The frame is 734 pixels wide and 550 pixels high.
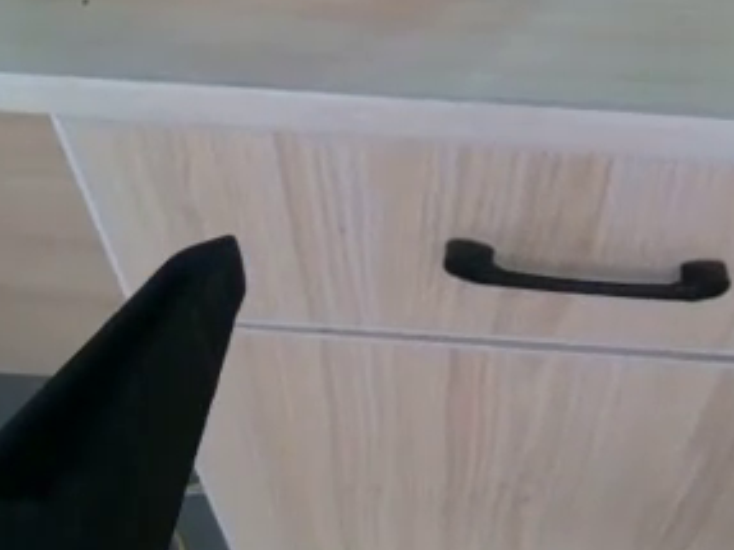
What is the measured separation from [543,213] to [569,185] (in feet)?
0.064

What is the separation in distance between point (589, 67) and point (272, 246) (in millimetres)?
169

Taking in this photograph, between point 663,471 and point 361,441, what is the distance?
0.195m

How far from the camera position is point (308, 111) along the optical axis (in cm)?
34.6

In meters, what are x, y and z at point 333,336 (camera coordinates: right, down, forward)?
(-0.016, 0.033, 0.460)

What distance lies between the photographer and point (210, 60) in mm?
360

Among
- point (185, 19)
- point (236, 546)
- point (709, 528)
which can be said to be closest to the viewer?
point (185, 19)

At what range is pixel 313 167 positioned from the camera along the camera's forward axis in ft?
1.225

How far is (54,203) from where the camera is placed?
3.721ft

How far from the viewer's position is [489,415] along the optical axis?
49.9 cm

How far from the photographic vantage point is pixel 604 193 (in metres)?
0.359

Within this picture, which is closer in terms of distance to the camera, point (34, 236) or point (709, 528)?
point (709, 528)

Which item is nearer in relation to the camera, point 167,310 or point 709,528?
point 167,310

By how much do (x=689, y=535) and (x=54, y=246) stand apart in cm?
91.8

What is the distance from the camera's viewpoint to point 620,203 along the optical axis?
362mm

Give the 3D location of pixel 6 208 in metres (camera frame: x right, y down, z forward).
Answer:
(-0.448, -0.083, 1.156)

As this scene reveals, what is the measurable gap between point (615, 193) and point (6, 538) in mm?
316

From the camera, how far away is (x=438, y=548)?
0.644 metres

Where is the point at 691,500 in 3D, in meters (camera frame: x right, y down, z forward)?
(0.220, 0.153, 0.543)

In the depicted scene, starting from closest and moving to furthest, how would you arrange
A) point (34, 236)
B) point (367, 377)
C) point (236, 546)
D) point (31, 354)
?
point (367, 377) < point (236, 546) < point (34, 236) < point (31, 354)

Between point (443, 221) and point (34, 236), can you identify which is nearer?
point (443, 221)

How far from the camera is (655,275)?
39.1cm

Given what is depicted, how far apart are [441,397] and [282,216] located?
0.158m
